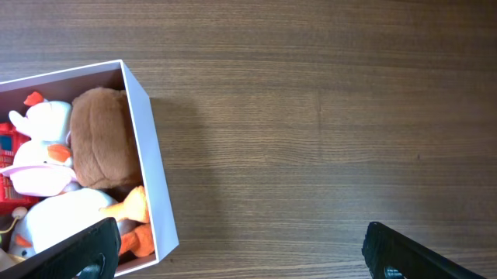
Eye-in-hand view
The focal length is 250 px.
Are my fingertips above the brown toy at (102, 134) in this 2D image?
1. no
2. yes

1. no

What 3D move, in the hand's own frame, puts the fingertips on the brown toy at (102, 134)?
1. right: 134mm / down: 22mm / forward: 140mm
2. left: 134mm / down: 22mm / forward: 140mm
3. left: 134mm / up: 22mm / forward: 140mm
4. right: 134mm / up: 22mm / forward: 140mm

2. left: 134mm / down: 22mm / forward: 140mm

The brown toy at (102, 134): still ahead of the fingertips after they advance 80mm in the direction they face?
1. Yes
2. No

1. Yes

